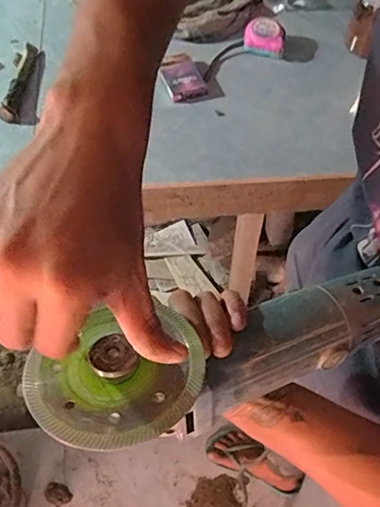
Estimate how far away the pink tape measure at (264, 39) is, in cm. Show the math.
Endpoints: (264, 16), (264, 55)
True size ≈ 6.8 cm
Apparent size = 55 − 16 = 39 px
Focal length ≈ 480 px
Distance from the camera = focal length × true size ÷ apparent size = 480 × 6.8 ÷ 39 = 83.7 cm
